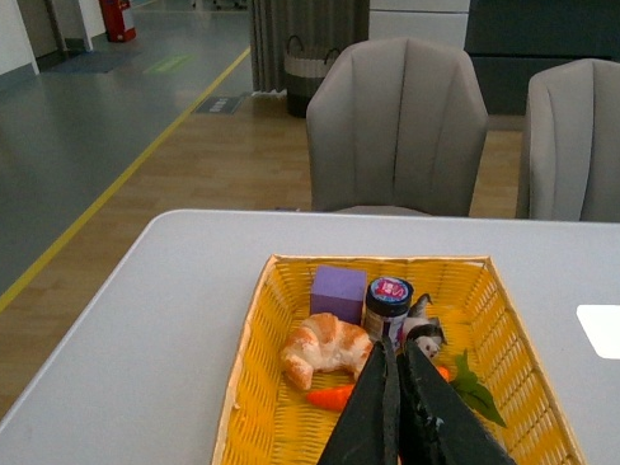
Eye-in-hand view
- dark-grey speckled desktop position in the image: Not in frame
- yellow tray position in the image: column 247, row 449
